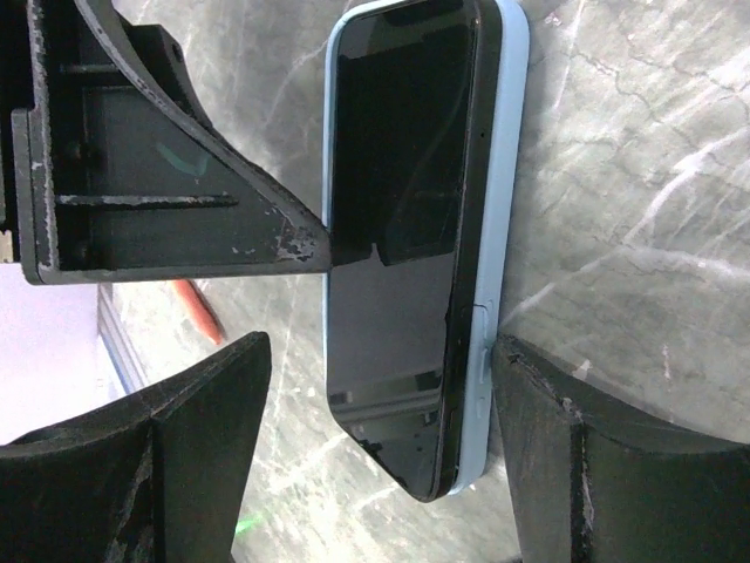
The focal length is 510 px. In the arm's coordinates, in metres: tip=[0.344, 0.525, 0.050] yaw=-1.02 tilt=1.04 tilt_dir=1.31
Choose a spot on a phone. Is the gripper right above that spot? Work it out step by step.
Phone: at (427, 58)
Going straight down, the gripper lands at: (412, 334)
Gap right in the image ≈ 0.006 m
Gap up in the image ≈ 0.078 m
Image right, in the arm's axes = (cos(yaw), sin(yaw)) = (cos(-1.02), sin(-1.02)) = (0.523, -0.852)
Image up, in the arm's axes = (-sin(yaw), cos(yaw)) = (0.852, 0.523)
Move = gap right × image right + gap up × image up = 0.006 × (0.523, -0.852) + 0.078 × (0.852, 0.523) = (0.070, 0.036) m
Target = tip + move = (0.344, 0.525) + (0.070, 0.036) = (0.414, 0.561) m
Distance to move = √(0.070² + 0.036²) = 0.079 m
Lined up (within 0.02 m)? 0.079 ≥ 0.02, so no
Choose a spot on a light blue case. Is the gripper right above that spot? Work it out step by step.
Light blue case: at (510, 94)
Going straight down, the gripper lands at: (412, 334)
Gap right in the image ≈ 0.027 m
Gap up in the image ≈ 0.068 m
Image right, in the arm's axes = (cos(yaw), sin(yaw)) = (cos(-1.02), sin(-1.02)) = (0.523, -0.852)
Image up, in the arm's axes = (-sin(yaw), cos(yaw)) = (0.852, 0.523)
Move = gap right × image right + gap up × image up = 0.027 × (0.523, -0.852) + 0.068 × (0.852, 0.523) = (0.072, 0.013) m
Target = tip + move = (0.344, 0.525) + (0.072, 0.013) = (0.416, 0.538) m
Distance to move = √(0.072² + 0.013²) = 0.073 m
Lined up (within 0.02 m)? 0.073 ≥ 0.02, so no
